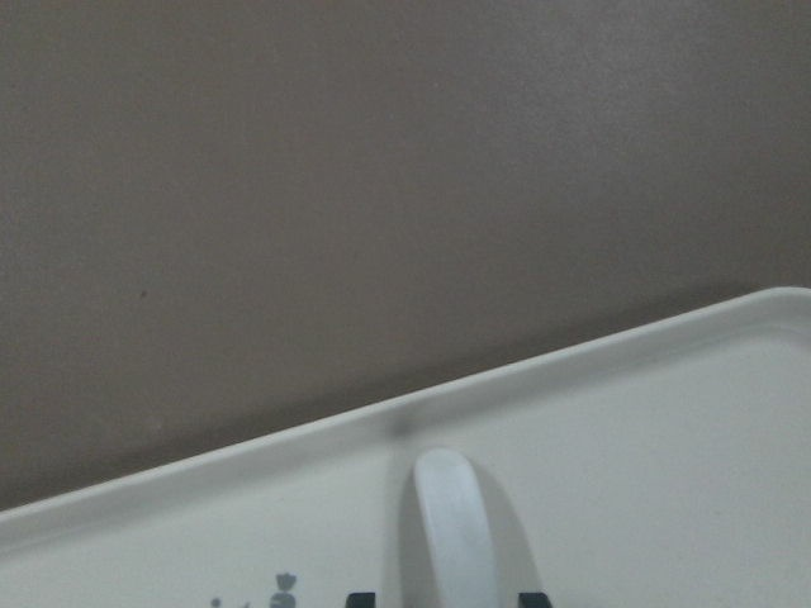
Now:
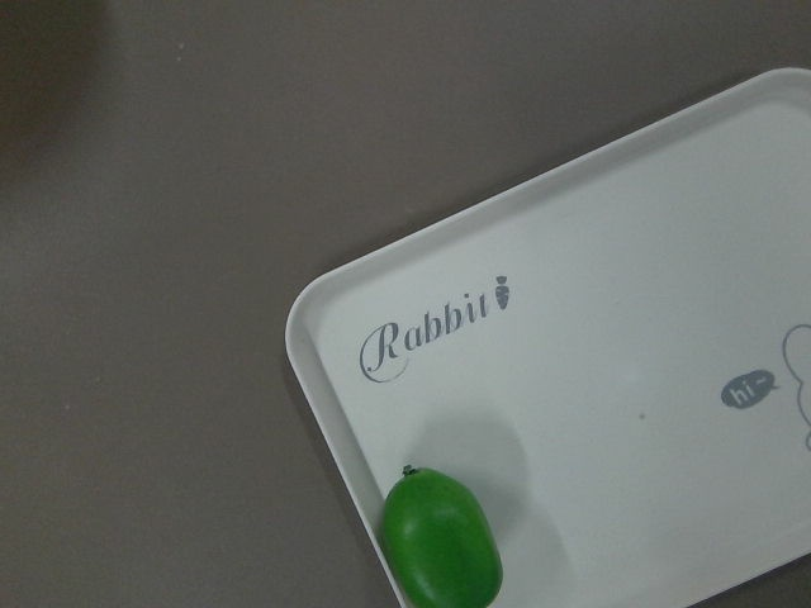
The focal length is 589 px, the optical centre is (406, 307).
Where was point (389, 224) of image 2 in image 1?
[113, 443]
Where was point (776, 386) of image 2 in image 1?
out of view
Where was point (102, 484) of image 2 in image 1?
out of view
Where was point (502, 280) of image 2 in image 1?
[287, 582]
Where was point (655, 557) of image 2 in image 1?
out of view
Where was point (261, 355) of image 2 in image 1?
out of view
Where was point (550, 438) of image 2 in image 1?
out of view
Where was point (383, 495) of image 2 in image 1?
out of view
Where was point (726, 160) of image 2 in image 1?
[700, 422]
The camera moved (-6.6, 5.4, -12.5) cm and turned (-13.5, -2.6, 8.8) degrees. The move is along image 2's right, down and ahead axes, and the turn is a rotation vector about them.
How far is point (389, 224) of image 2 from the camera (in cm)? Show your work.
In image 1: (113, 443)
Lens distortion: small
Corrected for the turn = (113, 443) rotated by (13.5, 2.6, -8.8) degrees = (167, 340)
Parallax in x = 167 − 389 = -222 px
Pixels from centre = 167 − 406 = -239 px
Depth = (focal length × move right − pixels from centre × move ahead) / parallax = (589 × (-6.6) − (-239) × (-12.5)) / (-222) = (-3887.4 − 2987.5) / (-222) = -6874.9 / (-222) = 31.0 cm
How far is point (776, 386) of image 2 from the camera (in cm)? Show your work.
In image 1: out of view, so can't triangulate
Estimated depth ≈ 29.5 cm
